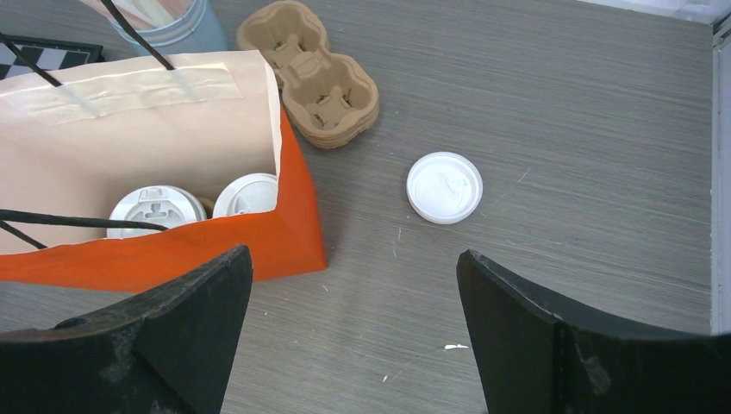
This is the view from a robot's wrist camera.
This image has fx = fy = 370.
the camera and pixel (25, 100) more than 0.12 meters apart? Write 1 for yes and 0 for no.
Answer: 1
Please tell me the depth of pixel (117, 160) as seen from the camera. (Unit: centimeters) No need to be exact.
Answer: 34 centimeters
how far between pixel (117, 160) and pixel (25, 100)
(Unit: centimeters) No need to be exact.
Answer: 9 centimeters
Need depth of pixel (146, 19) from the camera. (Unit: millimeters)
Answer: 378 millimeters
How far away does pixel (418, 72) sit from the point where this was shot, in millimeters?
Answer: 547 millimeters
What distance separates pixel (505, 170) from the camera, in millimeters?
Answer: 499 millimeters
